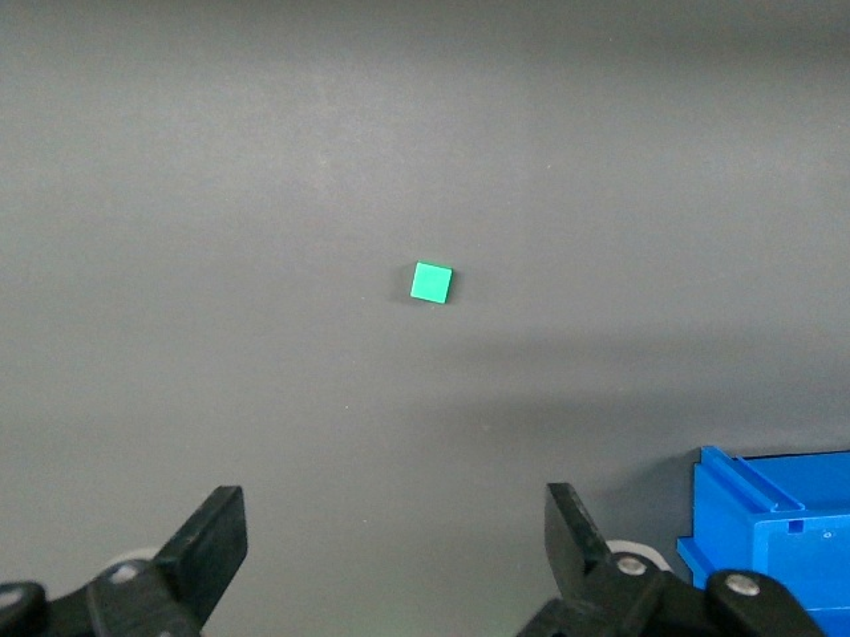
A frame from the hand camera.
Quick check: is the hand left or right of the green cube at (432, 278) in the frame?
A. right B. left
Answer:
B.
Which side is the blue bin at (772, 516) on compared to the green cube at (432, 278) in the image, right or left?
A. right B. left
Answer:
A.
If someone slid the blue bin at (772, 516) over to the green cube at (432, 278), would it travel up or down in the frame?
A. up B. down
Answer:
A.
